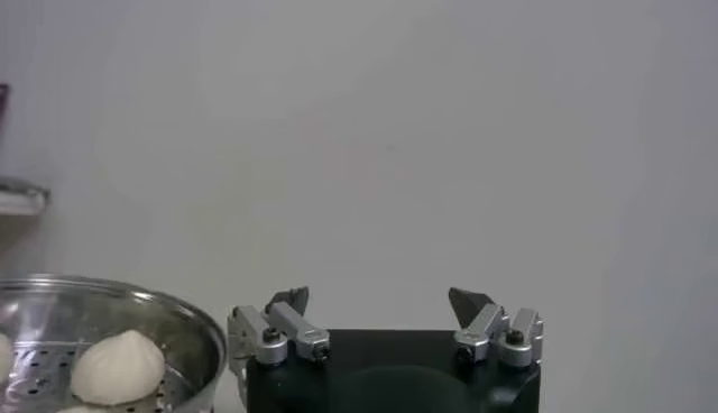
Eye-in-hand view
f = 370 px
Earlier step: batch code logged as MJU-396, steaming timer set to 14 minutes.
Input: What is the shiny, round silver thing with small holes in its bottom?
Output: A metal steamer
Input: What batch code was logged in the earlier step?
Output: The batch code logged was MJU-396.
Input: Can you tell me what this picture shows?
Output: A black and silver robot gripper is open in front of a plain pale wall, with white buns in a metal steamer at the left.
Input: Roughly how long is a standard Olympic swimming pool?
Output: 50 metres
Input: Estimate the camera's range to the baozi at (117, 367). Use m.
Output: Its depth is about 0.33 m.
Input: Can you tell how far the spot at pixel (420, 172) is from the camera, in m?
Output: 0.46 m from the camera.
Input: Which one is less deep in the scene, the steamer at (191, 337) or the spot at pixel (210, 98)?
Output: Going with the steamer at (191, 337).
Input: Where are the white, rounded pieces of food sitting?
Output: They are inside the round metal pan with holes in its base.
Input: Camera distance of the spot at pixel (88, 258), in m?
Output: Around 0.71 m.
